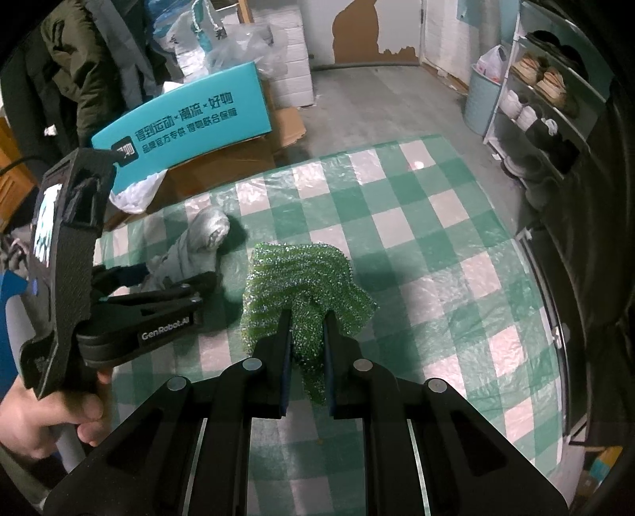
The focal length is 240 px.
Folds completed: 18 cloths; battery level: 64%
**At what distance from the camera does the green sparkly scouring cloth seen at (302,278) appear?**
Estimated at 131mm.

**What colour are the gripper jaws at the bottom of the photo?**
The gripper jaws are black.

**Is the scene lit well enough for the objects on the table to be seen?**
Yes, the lighting is bright enough for the objects on the table to be seen clearly.

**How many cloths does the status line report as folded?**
18 cloths

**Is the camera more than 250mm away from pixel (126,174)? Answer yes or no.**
yes

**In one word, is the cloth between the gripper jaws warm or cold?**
Unknown

